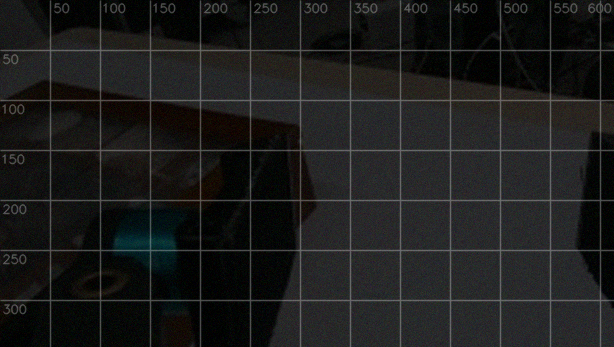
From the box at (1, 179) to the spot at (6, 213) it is 0.041 m.
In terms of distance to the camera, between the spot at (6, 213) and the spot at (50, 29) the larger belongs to the spot at (50, 29).
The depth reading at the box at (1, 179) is 0.393 m.
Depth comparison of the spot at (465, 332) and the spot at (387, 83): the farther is the spot at (387, 83).
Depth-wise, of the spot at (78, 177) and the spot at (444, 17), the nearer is the spot at (78, 177).
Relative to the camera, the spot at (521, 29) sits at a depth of 1.681 m.
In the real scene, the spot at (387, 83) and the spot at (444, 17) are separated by 1.196 m, point to point.
